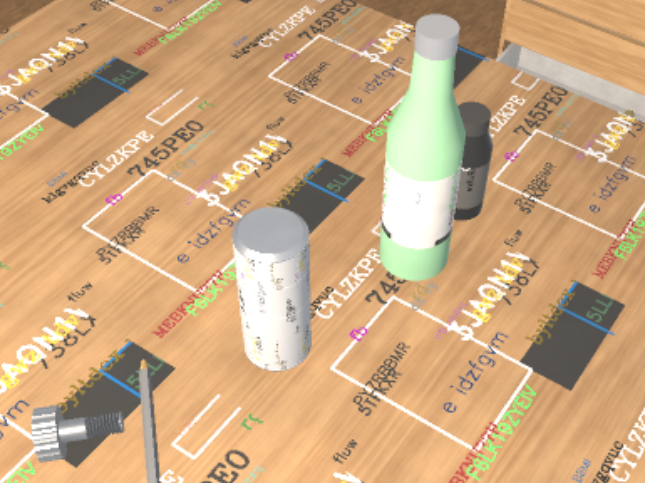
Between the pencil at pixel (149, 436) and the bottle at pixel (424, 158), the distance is 286 mm.
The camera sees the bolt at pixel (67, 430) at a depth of 669 mm.
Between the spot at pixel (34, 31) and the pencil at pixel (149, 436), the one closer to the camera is the pencil at pixel (149, 436).
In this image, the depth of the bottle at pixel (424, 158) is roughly 697 mm.
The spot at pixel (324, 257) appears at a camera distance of 816 mm.
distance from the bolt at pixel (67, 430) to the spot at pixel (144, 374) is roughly 76 mm
